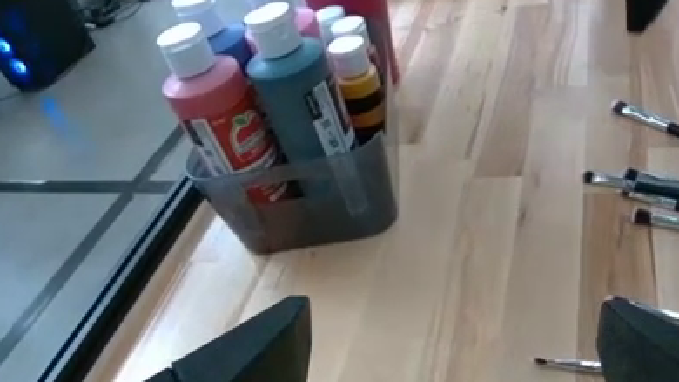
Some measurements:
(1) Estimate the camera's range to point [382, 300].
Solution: Looking through the camera, point [382, 300] is about 367 mm away.
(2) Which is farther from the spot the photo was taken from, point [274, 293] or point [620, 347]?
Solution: Ranking point [274, 293] and point [620, 347] by depth, the farther comes out as point [274, 293].
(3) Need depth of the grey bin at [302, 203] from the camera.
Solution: Relative to the camera, the grey bin at [302, 203] sits at a depth of 396 mm.
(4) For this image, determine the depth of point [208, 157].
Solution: From the look of it, point [208, 157] is 382 mm from the camera.
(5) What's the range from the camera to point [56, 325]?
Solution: The distance between the lens and point [56, 325] is 1778 mm.
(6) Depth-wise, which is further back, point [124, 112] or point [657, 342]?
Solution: Ranking point [124, 112] and point [657, 342] by depth, the farther comes out as point [124, 112].
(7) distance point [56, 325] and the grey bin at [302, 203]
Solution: A straight line from point [56, 325] to the grey bin at [302, 203] would be 1658 mm long.
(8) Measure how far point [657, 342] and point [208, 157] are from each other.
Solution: As the crow flies, point [657, 342] to point [208, 157] is 333 mm.
